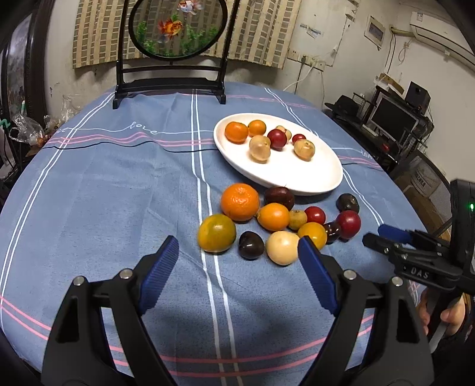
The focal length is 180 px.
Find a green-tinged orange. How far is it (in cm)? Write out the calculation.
Position in the image: (216, 232)
Opposite edges: (206, 251), (227, 216)
Apparent size = √((227 − 206)² + (251 − 216)²) = 41 px
Actual size ≈ 4.2 cm
Distance = focal length × actual size ÷ apparent size = 180 × 4.2 ÷ 41 = 18.4 cm
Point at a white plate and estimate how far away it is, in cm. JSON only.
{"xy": [320, 175], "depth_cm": 32.5}
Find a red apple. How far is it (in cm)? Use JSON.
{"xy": [348, 220], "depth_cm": 21.1}
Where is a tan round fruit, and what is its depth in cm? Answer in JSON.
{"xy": [282, 243], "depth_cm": 17.8}
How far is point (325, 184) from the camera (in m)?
0.294
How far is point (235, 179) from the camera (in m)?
0.279
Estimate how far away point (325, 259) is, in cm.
8.3
